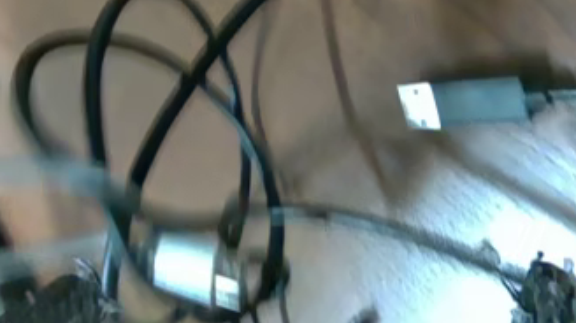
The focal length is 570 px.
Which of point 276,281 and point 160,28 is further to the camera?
point 160,28

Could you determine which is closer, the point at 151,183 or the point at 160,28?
the point at 160,28

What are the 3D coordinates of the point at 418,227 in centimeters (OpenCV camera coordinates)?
(4.4, 2.2, 19.3)

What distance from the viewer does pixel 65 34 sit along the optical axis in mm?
360

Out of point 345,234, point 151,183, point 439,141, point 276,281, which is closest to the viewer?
point 439,141

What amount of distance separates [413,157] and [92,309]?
11.9 centimetres

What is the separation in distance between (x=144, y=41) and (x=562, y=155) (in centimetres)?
21.3

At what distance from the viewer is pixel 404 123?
0.187m

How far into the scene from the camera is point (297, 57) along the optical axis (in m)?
0.216

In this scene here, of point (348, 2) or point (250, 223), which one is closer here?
point (348, 2)

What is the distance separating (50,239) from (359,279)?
32.5cm

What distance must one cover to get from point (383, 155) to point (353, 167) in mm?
15

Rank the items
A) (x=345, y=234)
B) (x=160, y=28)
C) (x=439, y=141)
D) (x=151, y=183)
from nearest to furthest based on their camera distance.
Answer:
(x=439, y=141) < (x=345, y=234) < (x=160, y=28) < (x=151, y=183)

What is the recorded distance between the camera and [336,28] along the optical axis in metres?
0.199

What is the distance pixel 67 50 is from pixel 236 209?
17.9 cm

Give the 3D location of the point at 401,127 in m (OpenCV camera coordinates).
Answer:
(0.038, -0.012, 0.189)

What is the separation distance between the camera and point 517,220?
167mm

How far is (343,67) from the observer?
0.658ft

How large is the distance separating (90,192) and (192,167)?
129mm

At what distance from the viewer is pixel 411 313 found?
0.204 m

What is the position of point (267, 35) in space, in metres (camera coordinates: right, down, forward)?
(-0.008, -0.050, 0.225)

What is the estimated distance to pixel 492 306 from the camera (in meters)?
0.180

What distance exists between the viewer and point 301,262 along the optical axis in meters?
0.241
